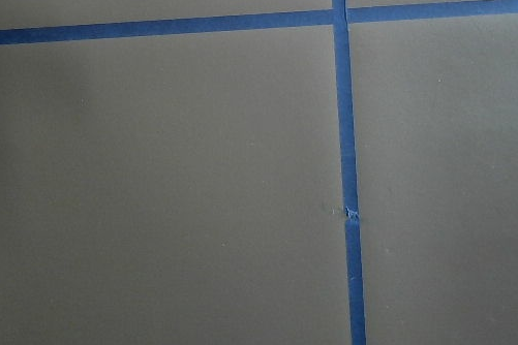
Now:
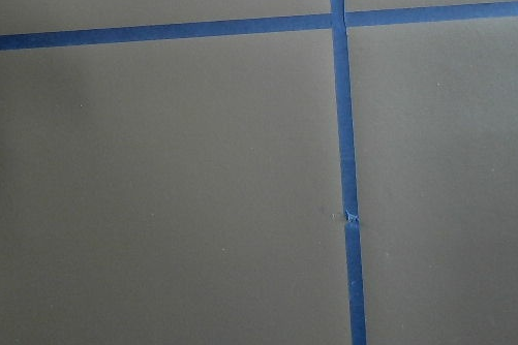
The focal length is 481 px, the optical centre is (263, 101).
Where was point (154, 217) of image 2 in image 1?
[154, 212]
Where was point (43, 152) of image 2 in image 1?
[44, 147]
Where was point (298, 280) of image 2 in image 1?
[298, 276]
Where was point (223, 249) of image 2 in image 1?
[223, 245]
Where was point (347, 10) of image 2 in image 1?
[349, 6]
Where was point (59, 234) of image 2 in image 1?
[59, 229]
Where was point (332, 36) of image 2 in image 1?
[333, 32]
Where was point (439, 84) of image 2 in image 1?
[441, 80]
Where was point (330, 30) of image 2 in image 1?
[331, 26]
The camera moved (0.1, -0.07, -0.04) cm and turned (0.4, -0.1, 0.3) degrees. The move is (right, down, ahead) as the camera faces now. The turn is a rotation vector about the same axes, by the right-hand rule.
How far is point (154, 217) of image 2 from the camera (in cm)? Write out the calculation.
Match in image 1: (154, 212)
Lens distortion: small
Without the rotation = (154, 212) rotated by (-0.4, 0.1, -0.3) degrees = (155, 216)
Shift in x = 155 - 154 = 1 px, too small to triangulate
Depth by eye ~ 33.0 cm
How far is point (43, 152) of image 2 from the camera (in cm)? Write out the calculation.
Match in image 1: (44, 147)
Lens distortion: small
Without the rotation = (44, 147) rotated by (-0.4, 0.1, -0.3) degrees = (45, 151)
Shift in x = 45 - 43 = 2 px, too small to triangulate
Depth by eye ~ 32.7 cm
